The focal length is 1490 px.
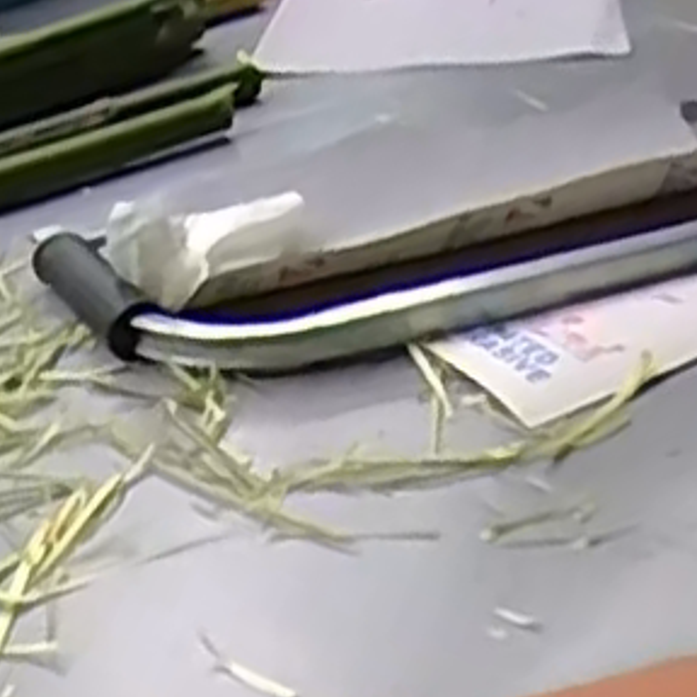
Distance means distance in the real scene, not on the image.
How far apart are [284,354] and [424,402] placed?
0.199 feet

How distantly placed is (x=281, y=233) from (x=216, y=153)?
0.169 metres

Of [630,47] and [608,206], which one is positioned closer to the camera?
[608,206]

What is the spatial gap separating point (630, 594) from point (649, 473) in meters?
0.063

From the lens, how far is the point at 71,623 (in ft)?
1.439

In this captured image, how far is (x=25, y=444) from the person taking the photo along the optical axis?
0.535 meters

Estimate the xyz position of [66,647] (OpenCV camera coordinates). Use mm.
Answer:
(-82, 87, 430)

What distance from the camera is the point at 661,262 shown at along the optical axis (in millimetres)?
596

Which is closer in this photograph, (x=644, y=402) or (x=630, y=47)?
(x=644, y=402)

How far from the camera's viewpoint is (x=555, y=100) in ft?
2.734

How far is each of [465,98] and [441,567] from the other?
44.2 cm

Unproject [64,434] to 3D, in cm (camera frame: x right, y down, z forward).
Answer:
(-10.2, 3.1, 53.8)

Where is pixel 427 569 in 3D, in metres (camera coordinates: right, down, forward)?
(0.024, 0.067, 0.447)

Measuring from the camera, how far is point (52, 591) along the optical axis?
0.453 meters

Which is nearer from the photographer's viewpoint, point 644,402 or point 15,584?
point 15,584

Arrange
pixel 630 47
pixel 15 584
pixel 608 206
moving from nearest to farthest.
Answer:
pixel 15 584 < pixel 608 206 < pixel 630 47

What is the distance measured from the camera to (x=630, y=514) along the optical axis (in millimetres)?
461

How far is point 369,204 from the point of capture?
84.7 centimetres

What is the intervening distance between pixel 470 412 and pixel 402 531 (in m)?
0.076

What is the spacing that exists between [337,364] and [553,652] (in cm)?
18.4

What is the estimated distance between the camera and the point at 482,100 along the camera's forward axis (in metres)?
0.839

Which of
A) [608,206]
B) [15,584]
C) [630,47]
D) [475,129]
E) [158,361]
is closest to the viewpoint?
[15,584]

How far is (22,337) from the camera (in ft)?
2.002
